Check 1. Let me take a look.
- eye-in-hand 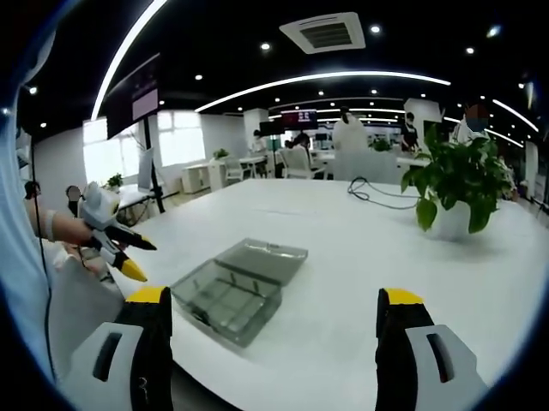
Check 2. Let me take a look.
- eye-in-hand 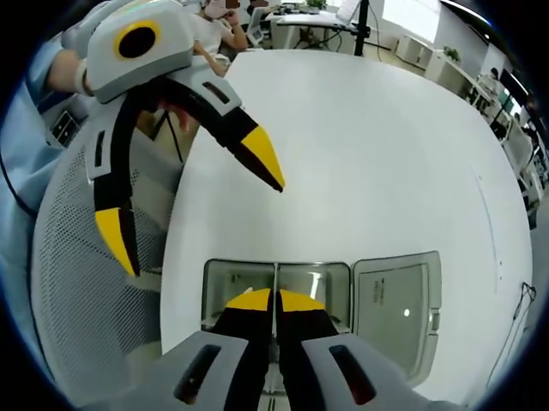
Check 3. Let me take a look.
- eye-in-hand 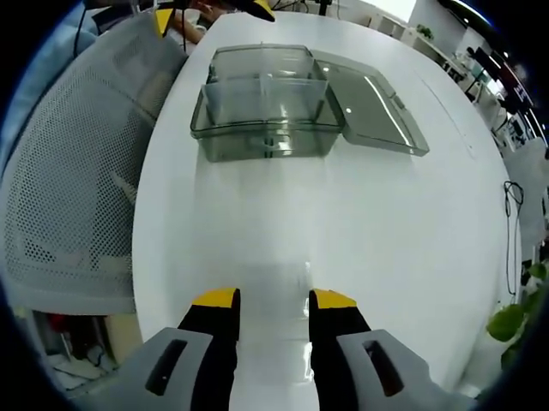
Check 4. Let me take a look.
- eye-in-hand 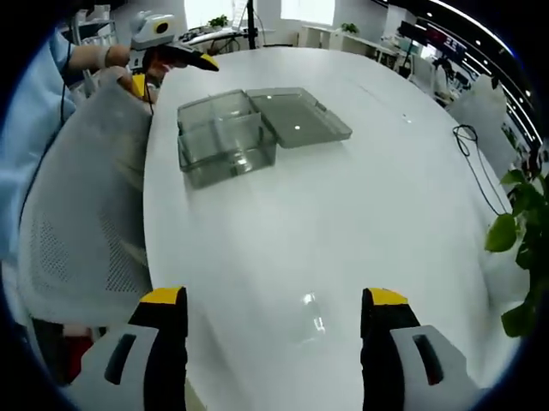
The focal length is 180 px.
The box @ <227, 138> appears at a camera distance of 0.7 ft.
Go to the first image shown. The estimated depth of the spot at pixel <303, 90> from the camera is 14.6 ft.
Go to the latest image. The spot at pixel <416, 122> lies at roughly 1.1 ft from the camera.
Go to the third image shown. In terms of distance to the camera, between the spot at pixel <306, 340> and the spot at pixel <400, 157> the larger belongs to the spot at pixel <400, 157>.
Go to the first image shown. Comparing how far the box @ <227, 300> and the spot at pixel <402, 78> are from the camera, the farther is the spot at pixel <402, 78>.
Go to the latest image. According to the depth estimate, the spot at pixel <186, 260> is 0.6 ft from the camera.
